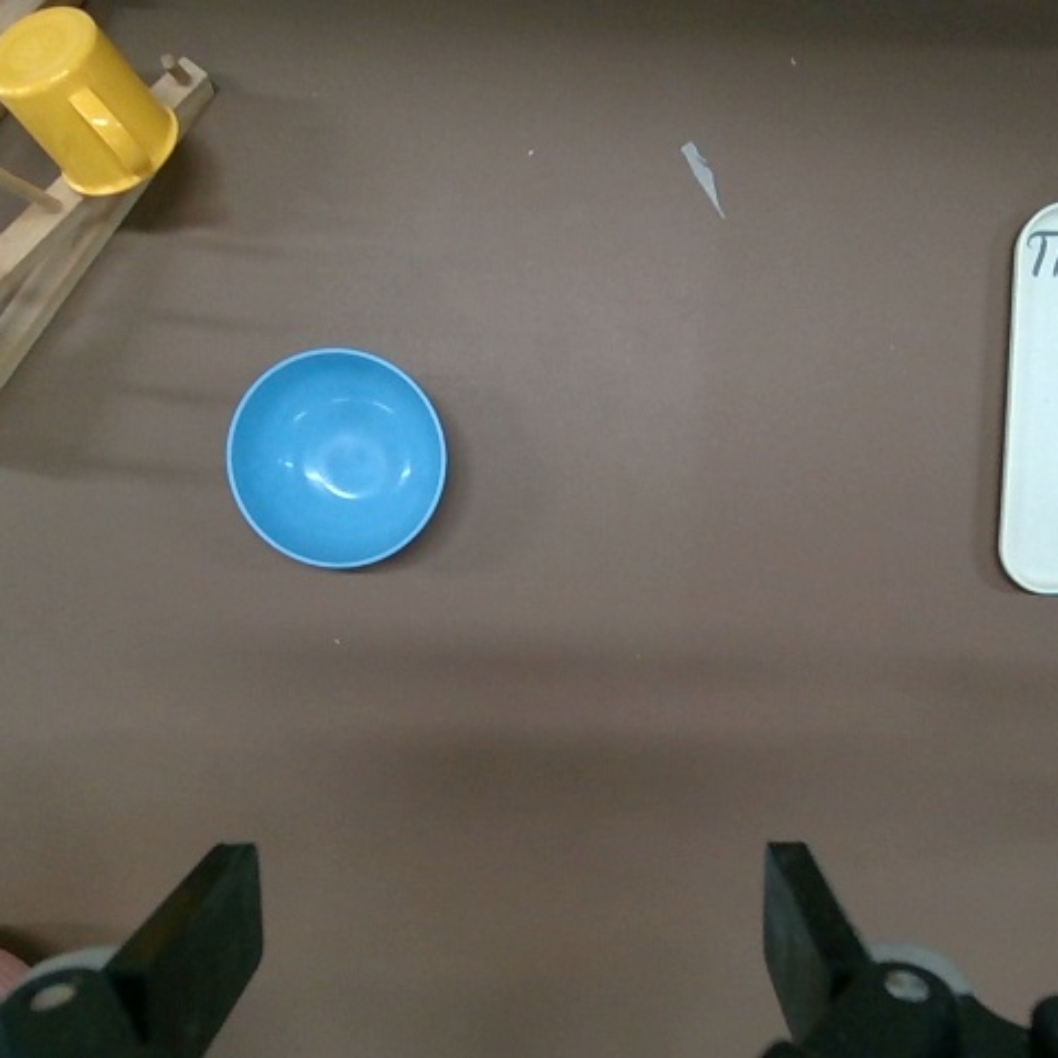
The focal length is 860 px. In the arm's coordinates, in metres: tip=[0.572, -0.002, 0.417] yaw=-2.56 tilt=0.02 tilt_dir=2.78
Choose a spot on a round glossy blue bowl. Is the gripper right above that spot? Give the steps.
Round glossy blue bowl: at (336, 461)
Going straight down, the gripper lands at: (546, 563)
Gap right in the image ≈ -0.137 m
Gap up in the image ≈ 0.072 m
Image right, in the arm's axes = (cos(yaw), sin(yaw)) = (cos(-2.56), sin(-2.56)) = (-0.836, -0.549)
Image up, in the arm's axes = (-sin(yaw), cos(yaw)) = (0.549, -0.836)
Move = gap right × image right + gap up × image up = -0.137 × (-0.836, -0.549) + 0.072 × (0.549, -0.836) = (0.154, 0.015) m
Target = tip + move = (0.572, -0.002) + (0.154, 0.015) = (0.726, 0.013) m
Length of the move = √(0.154² + 0.015²) = 0.155 m
Lined up (within 0.02 m)? 0.155 ≥ 0.02, so no
